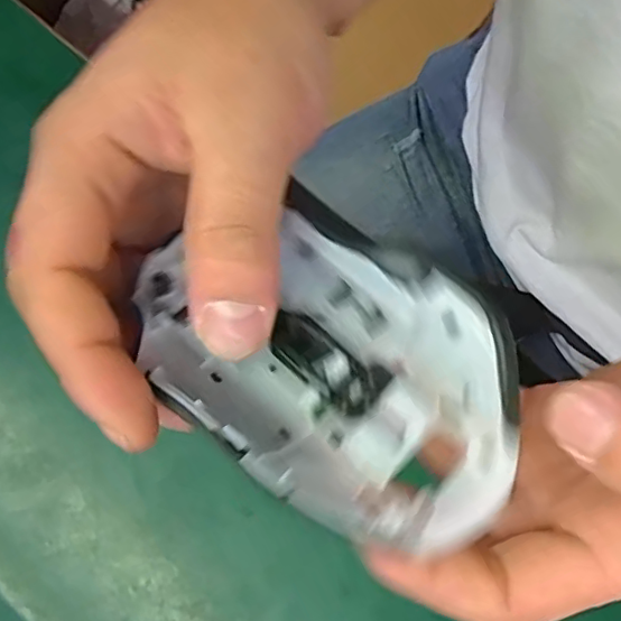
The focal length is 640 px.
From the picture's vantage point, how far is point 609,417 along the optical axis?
0.510 ft

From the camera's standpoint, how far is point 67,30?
855 mm

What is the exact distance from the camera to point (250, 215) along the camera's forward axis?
16.5 centimetres

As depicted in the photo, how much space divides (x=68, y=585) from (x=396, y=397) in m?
0.236

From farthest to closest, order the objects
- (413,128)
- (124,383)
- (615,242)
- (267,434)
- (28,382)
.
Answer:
(413,128), (28,382), (615,242), (267,434), (124,383)

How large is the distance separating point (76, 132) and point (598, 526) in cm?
17.5

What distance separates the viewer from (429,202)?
1.624 feet

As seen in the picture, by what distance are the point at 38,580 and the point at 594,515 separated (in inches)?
10.77

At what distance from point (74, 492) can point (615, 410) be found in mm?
278

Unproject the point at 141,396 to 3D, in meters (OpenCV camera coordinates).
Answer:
(-0.043, 0.022, 0.163)

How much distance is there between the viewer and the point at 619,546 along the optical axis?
0.169 m

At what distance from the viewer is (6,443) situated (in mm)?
345

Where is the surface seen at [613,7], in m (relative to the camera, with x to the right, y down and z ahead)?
(0.108, -0.108, 0.228)

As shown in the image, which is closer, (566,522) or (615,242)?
(566,522)

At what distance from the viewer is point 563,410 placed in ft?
0.535

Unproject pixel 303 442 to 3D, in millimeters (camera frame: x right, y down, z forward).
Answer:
(-2, 38, 187)

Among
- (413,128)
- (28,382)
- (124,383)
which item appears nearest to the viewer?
(124,383)

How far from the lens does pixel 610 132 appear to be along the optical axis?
0.877 feet

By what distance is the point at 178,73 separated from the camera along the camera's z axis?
174mm

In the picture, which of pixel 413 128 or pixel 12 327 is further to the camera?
pixel 413 128

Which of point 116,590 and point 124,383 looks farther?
point 116,590

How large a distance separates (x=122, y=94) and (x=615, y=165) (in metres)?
0.210
